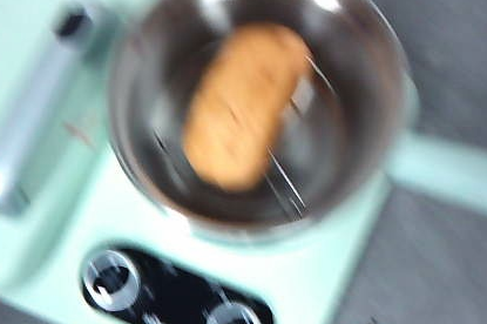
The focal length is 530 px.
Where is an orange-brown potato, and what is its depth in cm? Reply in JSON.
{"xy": [249, 82], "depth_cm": 27.1}
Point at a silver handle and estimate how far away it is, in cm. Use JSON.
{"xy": [9, 153], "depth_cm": 28.8}
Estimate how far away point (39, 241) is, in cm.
32.9
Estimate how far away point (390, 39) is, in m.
0.263
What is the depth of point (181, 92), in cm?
29.4
